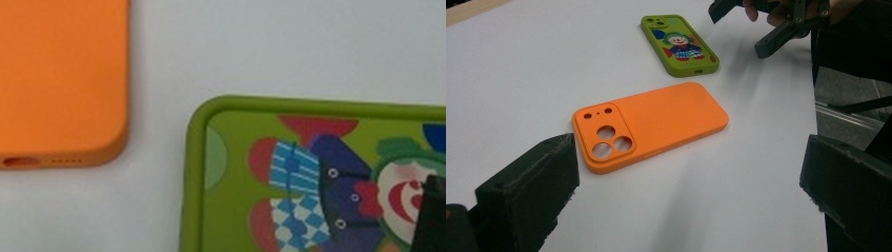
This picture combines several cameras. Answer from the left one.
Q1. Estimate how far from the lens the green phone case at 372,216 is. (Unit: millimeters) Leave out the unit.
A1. 150

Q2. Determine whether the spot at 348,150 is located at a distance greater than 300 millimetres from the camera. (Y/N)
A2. N

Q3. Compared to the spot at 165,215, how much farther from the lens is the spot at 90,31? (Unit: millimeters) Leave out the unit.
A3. 34

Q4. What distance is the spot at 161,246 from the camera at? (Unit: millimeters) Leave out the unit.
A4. 146

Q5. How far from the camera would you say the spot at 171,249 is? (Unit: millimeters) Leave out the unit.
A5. 146

